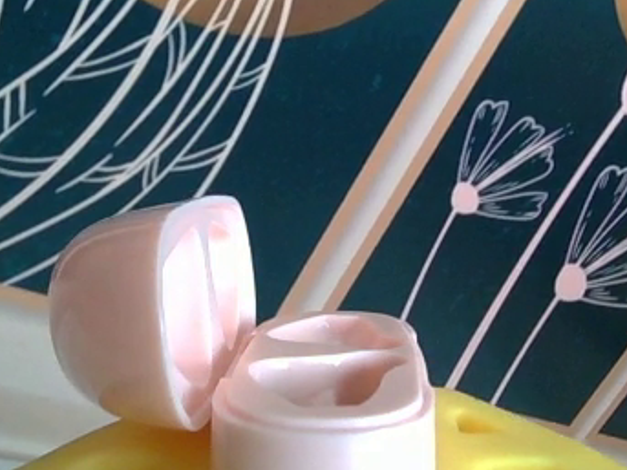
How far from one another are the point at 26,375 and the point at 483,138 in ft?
1.139

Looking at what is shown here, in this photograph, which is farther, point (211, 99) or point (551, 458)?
point (211, 99)

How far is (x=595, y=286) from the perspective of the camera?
62.2 cm

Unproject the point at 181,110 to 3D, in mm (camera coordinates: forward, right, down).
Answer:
(425, -78, -74)

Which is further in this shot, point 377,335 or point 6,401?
point 6,401

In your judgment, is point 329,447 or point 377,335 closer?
point 329,447

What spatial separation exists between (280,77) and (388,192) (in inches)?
4.71

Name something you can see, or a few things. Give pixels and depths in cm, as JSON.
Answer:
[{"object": "pink charging case", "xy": [322, 434], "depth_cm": 6.1}]

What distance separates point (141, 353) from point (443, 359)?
1.833 feet

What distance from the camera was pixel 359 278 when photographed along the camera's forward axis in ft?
1.751

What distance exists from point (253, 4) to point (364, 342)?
1.155 ft

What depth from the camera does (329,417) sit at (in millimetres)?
62

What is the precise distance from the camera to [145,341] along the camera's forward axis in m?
0.067

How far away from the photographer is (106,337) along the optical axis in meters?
0.068

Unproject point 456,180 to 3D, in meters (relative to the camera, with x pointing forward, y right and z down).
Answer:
(0.516, 0.102, -0.040)

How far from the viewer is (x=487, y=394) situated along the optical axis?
64.5 centimetres

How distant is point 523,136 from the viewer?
51.6 centimetres

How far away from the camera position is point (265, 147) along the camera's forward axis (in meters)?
0.455
